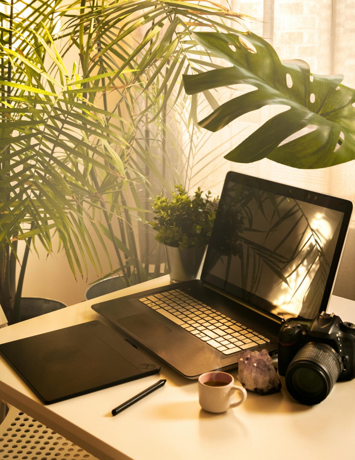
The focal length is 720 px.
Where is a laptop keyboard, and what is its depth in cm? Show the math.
Location: (204, 322)
Opposite edges: (142, 297), (257, 346)
Apparent size = √((257 − 142)² + (346 − 297)²) = 125 px
True size ≈ 24.2 cm
Depth = focal length × true size ÷ apparent size = 720 × 24.2 ÷ 125 = 139.4 cm
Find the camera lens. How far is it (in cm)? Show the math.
Location: (313, 373)
Opposite edges: (297, 400), (328, 345)
Apparent size = √((328 − 297)² + (400 − 345)²) = 63 px
True size ≈ 10.1 cm
Depth = focal length × true size ÷ apparent size = 720 × 10.1 ÷ 63 = 115.4 cm
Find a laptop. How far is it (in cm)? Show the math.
Location: (242, 278)
Opposite edges: (149, 350), (343, 199)
Apparent size = √((343 − 149)² + (350 − 199)²) = 246 px
True size ≈ 48.0 cm
Depth = focal length × true size ÷ apparent size = 720 × 48.0 ÷ 246 = 140.5 cm
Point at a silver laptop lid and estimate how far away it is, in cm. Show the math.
Location: (275, 246)
Opposite edges: (217, 210), (333, 280)
Apparent size = √((333 − 217)² + (280 − 210)²) = 135 px
True size ≈ 26.5 cm
Depth = focal length × true size ÷ apparent size = 720 × 26.5 ÷ 135 = 141.3 cm
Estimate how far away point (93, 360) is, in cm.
126.7
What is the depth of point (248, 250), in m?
1.48
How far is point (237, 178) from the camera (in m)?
1.54
